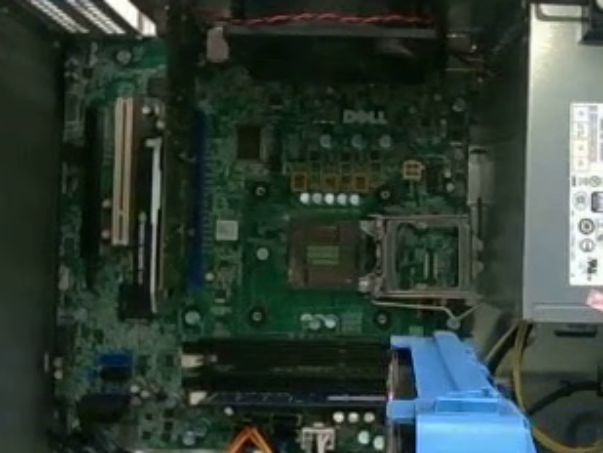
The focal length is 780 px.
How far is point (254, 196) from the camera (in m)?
0.464
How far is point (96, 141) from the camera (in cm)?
45.5
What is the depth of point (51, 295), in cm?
45.1
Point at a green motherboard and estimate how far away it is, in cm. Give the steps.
Location: (262, 229)
Edge pixels: (60, 240), (474, 256)
Apparent span = sqrt((474 - 60)**2 + (256 - 240)**2) = 414 px
Physical span ~ 24.5 cm
Depth = focal length * physical span / apparent span = 780 * 24.5 / 414 = 46.2 cm
